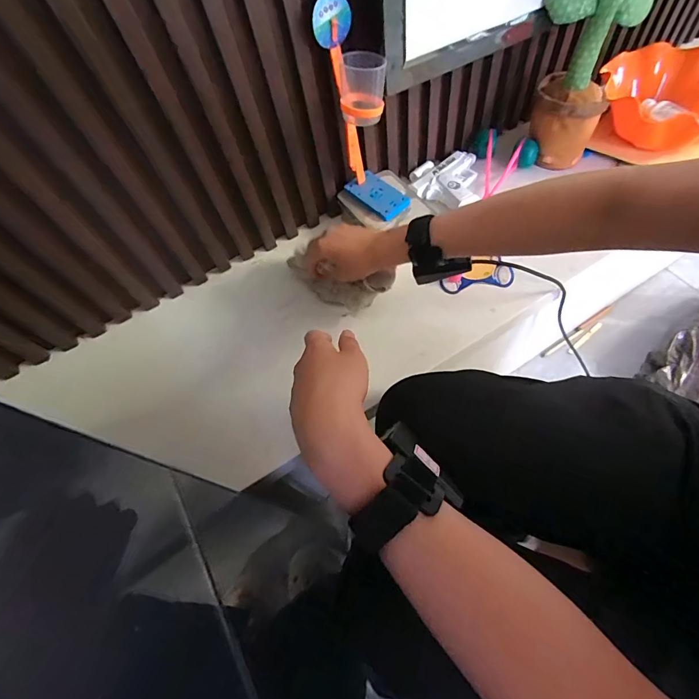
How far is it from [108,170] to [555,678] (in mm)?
579

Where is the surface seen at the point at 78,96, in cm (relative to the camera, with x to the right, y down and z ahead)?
(-26.1, -24.8, 38.1)

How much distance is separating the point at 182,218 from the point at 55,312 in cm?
21.1

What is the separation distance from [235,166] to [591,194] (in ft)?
1.392

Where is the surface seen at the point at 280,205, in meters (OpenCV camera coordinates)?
(-0.102, -0.224, 0.585)

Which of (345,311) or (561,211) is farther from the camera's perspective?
(345,311)

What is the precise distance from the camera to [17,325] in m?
0.533

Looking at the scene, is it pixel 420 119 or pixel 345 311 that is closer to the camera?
pixel 345 311

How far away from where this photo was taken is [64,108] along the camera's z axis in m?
0.385

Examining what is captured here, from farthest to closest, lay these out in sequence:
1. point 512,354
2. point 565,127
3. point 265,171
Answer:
1. point 512,354
2. point 565,127
3. point 265,171

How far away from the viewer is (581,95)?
550 mm

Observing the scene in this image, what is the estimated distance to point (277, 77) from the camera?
44.5 centimetres

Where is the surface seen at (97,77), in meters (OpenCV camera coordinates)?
(-0.240, -0.263, 0.374)

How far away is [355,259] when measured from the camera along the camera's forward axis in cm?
44.2

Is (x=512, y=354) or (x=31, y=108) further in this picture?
(x=512, y=354)

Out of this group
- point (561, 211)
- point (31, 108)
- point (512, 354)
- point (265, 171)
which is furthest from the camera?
point (512, 354)

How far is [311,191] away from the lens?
0.582 m

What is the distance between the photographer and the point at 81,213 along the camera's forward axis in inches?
18.23

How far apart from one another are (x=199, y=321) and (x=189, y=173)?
214 mm

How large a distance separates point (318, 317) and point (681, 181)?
1.393 feet

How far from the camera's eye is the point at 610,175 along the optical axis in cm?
28.7

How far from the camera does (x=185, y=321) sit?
0.605 meters

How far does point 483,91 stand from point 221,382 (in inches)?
23.19
